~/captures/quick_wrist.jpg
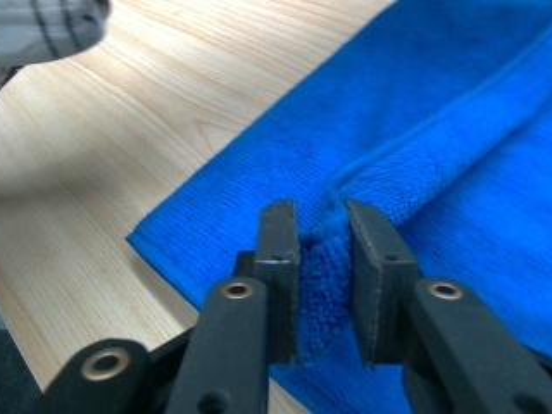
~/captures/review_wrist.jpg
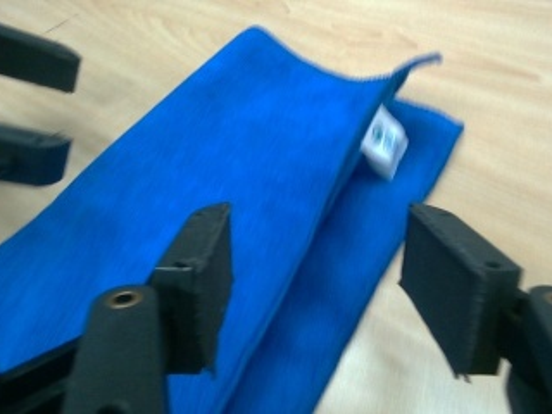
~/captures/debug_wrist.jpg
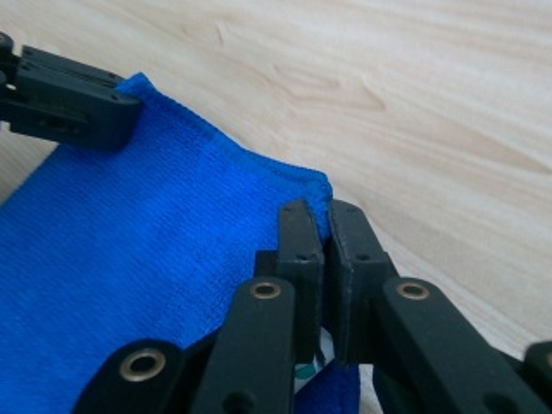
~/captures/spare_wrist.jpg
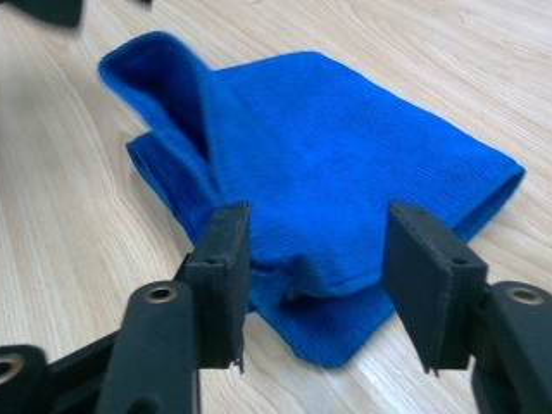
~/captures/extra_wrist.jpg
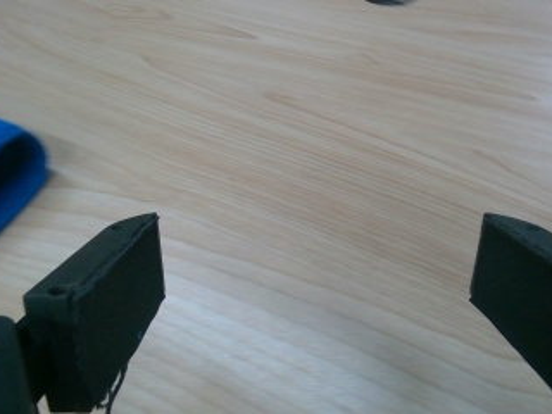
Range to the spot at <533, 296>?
7.5cm
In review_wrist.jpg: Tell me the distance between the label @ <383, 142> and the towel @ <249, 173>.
6.7cm
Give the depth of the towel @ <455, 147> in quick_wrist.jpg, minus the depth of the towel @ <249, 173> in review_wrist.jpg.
-3.8cm
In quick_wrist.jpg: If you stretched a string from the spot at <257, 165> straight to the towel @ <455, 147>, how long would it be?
8.7cm
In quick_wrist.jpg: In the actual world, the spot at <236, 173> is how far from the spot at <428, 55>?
13.2cm
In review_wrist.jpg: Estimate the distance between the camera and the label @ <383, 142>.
16.1cm
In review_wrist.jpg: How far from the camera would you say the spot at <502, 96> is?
20.1cm
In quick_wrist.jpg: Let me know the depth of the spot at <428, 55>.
21.1cm
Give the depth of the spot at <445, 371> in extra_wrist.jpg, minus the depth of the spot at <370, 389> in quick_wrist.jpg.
2.5cm
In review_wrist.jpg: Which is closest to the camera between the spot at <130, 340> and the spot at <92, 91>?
the spot at <130, 340>
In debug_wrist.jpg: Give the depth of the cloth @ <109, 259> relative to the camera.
13.2cm
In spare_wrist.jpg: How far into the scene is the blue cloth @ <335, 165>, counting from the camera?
19.7cm
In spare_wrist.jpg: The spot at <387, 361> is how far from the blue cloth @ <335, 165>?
9.9cm
